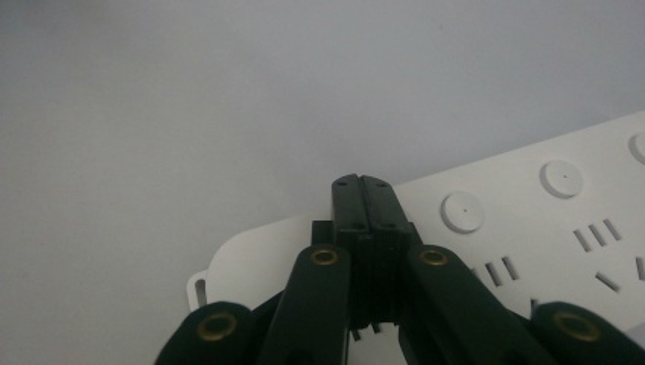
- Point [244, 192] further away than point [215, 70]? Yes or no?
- No.
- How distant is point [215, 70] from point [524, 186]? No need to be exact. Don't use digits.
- Sixteen centimetres.
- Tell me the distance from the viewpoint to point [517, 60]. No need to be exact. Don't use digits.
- Nineteen centimetres.
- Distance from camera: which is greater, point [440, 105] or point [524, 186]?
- Point [440, 105].
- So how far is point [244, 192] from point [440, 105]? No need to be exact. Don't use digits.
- Eleven centimetres.
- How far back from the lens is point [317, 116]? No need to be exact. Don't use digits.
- Seventeen centimetres.
